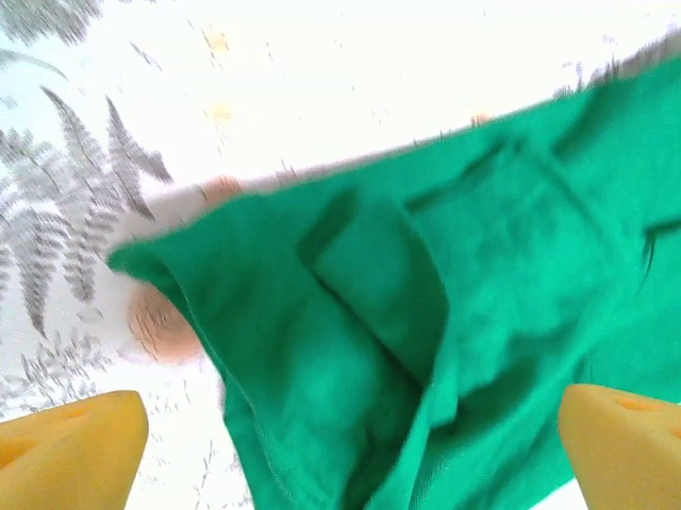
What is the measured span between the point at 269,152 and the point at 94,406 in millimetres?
143

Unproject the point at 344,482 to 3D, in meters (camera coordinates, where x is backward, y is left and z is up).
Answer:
(-0.169, 0.000, -0.094)

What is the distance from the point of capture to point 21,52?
189 millimetres

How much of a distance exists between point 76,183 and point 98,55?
2.46 inches

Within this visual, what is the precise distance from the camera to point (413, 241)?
0.176m

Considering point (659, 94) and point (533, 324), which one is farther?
point (659, 94)

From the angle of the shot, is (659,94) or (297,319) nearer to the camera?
(297,319)

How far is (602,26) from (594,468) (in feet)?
0.821

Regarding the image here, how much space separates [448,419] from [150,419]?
128 millimetres

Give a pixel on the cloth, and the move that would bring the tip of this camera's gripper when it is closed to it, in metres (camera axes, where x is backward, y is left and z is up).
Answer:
(426,351), offset (-0.076, -0.032, -0.005)

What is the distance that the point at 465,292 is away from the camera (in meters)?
0.179

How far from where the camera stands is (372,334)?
17.4 centimetres

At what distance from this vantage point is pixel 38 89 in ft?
0.618

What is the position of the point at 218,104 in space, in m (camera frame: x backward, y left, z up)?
(-0.199, 0.060, 0.073)

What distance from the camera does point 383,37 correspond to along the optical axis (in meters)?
0.215

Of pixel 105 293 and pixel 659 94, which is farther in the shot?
pixel 659 94

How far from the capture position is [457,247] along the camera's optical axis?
185mm

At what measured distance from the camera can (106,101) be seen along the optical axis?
0.629ft
